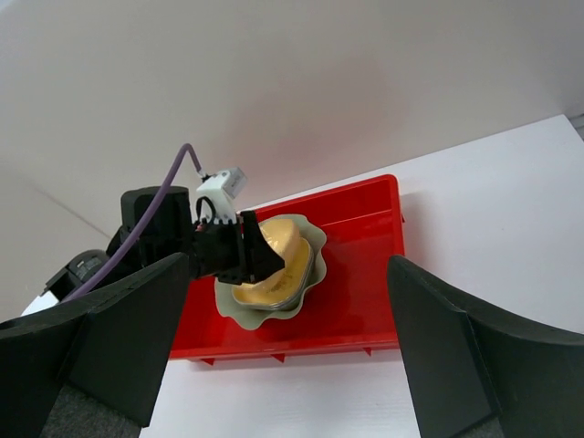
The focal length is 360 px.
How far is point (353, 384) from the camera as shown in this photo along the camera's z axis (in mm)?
507

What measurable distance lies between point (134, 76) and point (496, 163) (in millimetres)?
650

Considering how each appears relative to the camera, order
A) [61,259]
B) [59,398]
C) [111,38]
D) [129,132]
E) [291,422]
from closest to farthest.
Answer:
[59,398] → [291,422] → [111,38] → [129,132] → [61,259]

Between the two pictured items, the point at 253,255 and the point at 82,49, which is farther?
the point at 82,49

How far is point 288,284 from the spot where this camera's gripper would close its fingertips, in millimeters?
441

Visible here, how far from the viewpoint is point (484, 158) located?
63.9cm

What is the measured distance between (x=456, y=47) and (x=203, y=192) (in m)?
0.440

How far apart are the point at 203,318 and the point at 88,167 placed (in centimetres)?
43.2

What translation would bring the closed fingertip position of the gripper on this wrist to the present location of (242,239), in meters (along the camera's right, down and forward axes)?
(-0.070, 0.011, 0.320)

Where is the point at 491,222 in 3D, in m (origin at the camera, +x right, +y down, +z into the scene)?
(0.301, 0.009, 0.560)

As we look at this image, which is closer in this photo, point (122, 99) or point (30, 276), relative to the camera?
point (122, 99)

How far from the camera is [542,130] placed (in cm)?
61.9

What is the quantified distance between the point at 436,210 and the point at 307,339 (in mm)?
315

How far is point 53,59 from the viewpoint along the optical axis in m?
0.605

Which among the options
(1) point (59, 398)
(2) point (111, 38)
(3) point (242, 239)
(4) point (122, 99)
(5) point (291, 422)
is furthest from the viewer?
(4) point (122, 99)

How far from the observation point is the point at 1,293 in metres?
0.748

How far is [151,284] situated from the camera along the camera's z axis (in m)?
0.111

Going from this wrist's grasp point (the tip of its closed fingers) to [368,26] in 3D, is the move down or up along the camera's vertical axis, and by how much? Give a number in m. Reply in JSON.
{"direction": "up", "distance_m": 0.303}

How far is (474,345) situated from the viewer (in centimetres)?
7.4

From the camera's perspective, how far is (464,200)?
60.6 centimetres

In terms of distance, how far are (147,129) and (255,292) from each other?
1.285ft

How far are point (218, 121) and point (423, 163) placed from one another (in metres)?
0.405

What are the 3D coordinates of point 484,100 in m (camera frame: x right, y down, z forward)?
(0.320, -0.200, 0.614)

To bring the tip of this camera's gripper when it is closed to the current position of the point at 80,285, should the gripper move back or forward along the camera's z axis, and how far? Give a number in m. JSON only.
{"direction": "forward", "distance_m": 0.190}

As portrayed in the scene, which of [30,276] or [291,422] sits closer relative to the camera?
[291,422]

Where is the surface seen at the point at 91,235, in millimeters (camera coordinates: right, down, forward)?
(-565, 53, 964)

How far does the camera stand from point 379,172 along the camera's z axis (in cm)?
74.2
